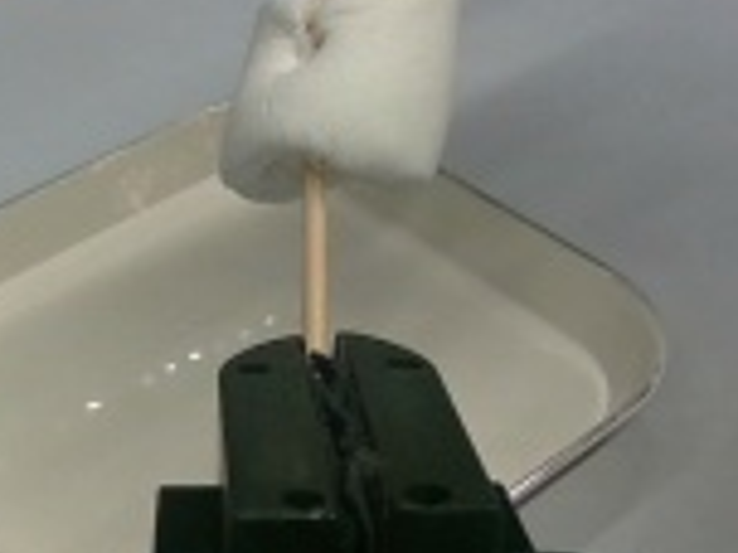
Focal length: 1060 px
Q1. Tell me the distance from the camera to the point at (89, 453). Reply in plain English.
A1. Roughly 22.7 cm from the viewpoint.

Q2. Tell me the distance from the camera to the point at (711, 443). Reply in plain English.
A2. Roughly 23.3 cm from the viewpoint.

Q3. Tell me the distance from the camera to the point at (483, 254). Reply in plain English.
A3. Roughly 26.7 cm from the viewpoint.

Q4. Tell me the distance from the camera to the point at (50, 123). Reply in plain English.
A4. Roughly 33.3 cm from the viewpoint.

Q5. Tell me the distance from the camera to the point at (672, 472). Reply in plain English.
A5. Roughly 22.6 cm from the viewpoint.

Q6. Tell me the distance from the camera to the point at (687, 201). Reply in plain English.
A6. Roughly 29.6 cm from the viewpoint.

